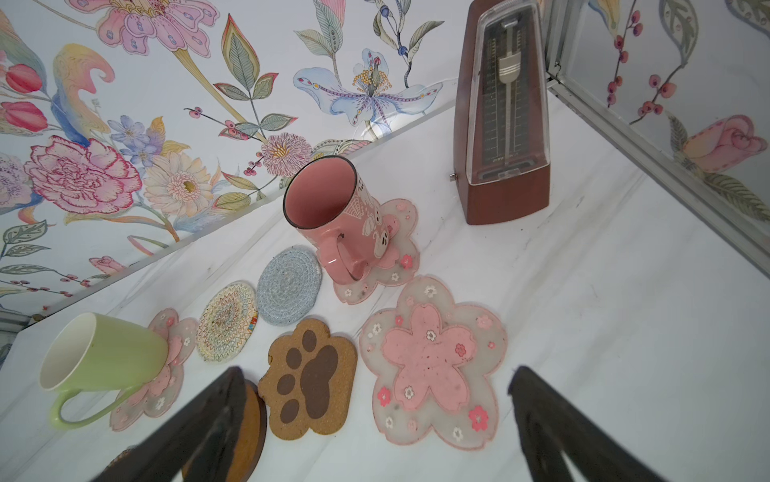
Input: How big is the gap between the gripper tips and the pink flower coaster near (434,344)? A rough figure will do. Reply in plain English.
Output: Distance from the claw tips to the pink flower coaster near (434,344) is estimated at 21 centimetres.
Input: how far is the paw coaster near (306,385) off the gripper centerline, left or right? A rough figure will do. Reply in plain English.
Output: The left/right displacement of the paw coaster near (306,385) relative to the tool tip is 7 centimetres to the left.
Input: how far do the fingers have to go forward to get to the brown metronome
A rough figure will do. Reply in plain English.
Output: Projected onto the approach axis, the distance from the fingertips to the brown metronome comes to 20 centimetres.
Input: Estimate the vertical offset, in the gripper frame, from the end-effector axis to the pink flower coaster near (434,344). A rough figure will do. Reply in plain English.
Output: For the arm to point straight at the pink flower coaster near (434,344), its up/down shift in the gripper frame is 14 centimetres down.
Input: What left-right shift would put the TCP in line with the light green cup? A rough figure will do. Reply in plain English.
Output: I need to move sideways to line up with the light green cup, and the move is 32 centimetres to the left.
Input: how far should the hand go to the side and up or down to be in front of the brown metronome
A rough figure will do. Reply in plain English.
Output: To point right at the brown metronome, I need to shift 13 centimetres to the right and 1 centimetre up.
